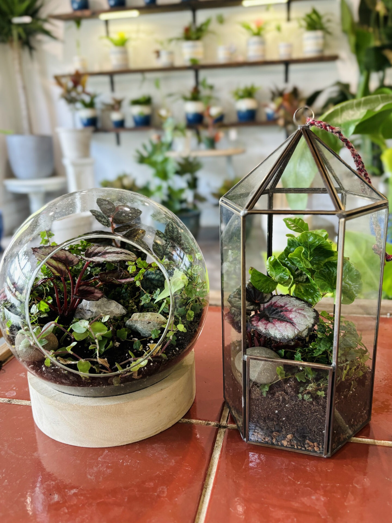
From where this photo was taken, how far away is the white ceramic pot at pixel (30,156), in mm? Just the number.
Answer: 4017
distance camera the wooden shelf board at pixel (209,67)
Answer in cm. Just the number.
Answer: 387.4
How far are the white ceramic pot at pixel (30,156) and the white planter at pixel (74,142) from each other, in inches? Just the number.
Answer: 14.1
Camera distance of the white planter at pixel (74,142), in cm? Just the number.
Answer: 385.2
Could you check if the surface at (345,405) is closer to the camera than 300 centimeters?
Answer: Yes.
